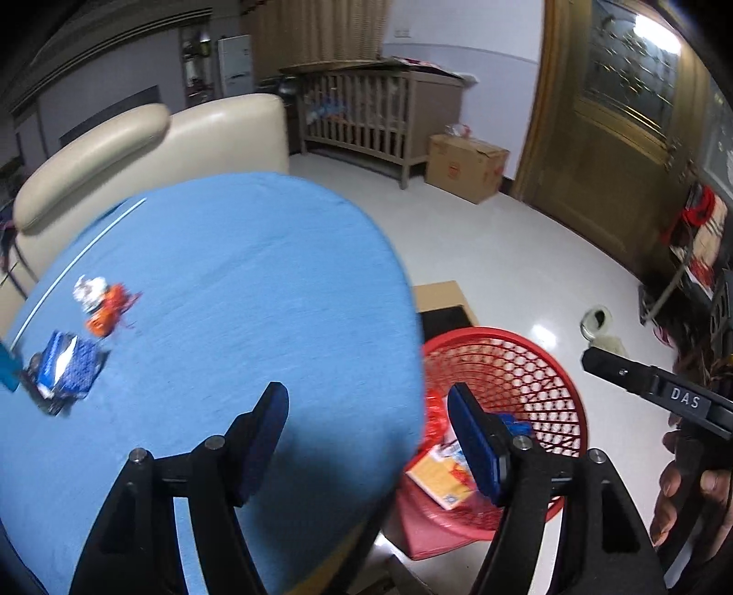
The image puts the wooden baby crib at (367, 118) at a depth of 164.4cm.
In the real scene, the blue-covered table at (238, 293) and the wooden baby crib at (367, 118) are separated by 192.6cm, point to point.
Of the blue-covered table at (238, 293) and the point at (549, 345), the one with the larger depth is the point at (549, 345).
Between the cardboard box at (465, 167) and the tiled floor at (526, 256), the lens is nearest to the tiled floor.
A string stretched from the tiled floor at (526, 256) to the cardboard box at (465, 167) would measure 73.3cm.
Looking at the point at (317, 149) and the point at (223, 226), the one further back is the point at (317, 149).
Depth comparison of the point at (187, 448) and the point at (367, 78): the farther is the point at (367, 78).
